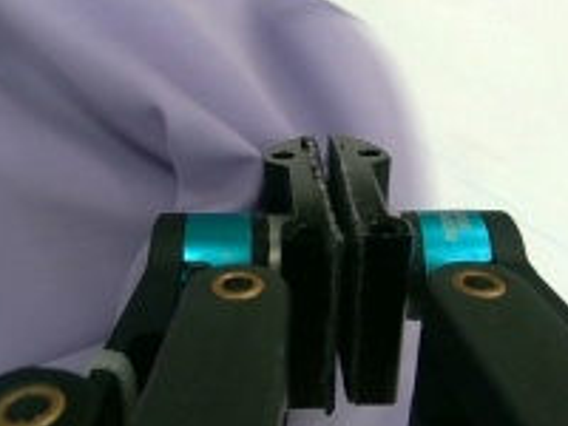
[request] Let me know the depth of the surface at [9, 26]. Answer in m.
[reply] about 0.184 metres
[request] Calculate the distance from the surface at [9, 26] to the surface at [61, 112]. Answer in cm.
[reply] about 3.0 centimetres
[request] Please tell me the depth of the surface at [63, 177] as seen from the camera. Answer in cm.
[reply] about 17.6 centimetres
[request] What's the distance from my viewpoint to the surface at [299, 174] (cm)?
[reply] about 11.6 centimetres
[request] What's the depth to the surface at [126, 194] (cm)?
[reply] about 17.5 centimetres
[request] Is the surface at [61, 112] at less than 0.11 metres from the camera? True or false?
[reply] false
